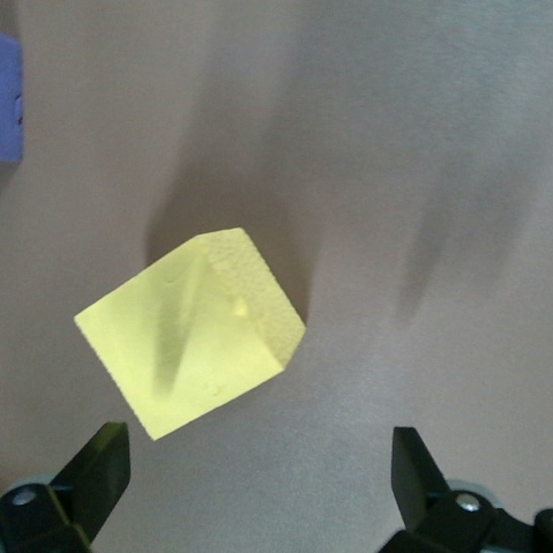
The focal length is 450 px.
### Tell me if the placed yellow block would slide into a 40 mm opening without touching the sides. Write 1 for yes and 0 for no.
0

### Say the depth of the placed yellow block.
Approx. 167 mm

